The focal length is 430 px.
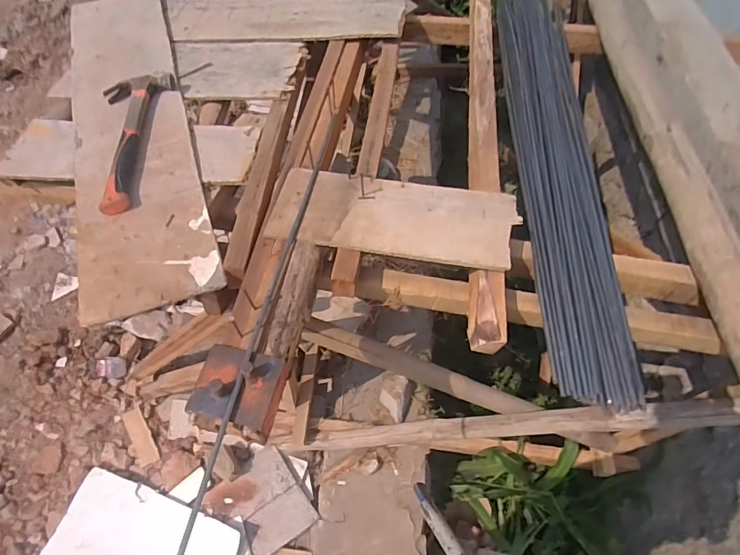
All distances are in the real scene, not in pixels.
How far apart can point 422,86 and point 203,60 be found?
194.4cm

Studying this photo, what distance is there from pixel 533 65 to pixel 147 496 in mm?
1635

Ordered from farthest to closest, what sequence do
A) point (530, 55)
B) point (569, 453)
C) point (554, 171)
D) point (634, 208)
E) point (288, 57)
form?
1. point (634, 208)
2. point (569, 453)
3. point (530, 55)
4. point (288, 57)
5. point (554, 171)

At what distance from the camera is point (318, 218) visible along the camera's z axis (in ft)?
2.206

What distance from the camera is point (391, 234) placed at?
2.143 ft

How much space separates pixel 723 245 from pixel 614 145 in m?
1.394

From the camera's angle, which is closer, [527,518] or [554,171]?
[554,171]

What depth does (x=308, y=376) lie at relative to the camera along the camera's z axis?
144.6cm

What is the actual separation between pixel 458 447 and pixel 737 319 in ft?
3.218

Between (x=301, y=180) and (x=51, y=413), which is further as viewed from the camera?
(x=51, y=413)

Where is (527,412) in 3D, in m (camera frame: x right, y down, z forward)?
(0.383, 0.330, 1.083)

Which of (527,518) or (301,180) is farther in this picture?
(527,518)

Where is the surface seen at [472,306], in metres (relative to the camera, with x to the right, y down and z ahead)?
(0.149, 0.043, 0.645)

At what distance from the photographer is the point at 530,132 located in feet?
2.841

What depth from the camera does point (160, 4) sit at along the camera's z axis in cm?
104.4

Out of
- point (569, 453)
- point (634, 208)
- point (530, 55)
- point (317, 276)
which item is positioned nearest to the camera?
point (317, 276)

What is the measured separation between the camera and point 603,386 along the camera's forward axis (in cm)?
58.6

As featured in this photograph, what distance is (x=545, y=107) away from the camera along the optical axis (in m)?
0.896

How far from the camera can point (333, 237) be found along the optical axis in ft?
2.147

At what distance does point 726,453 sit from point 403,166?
1.647m

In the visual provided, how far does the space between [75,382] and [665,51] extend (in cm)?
203.6

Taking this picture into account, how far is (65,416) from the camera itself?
149.8 centimetres

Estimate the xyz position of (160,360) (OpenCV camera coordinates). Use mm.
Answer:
(-703, 279, 1406)
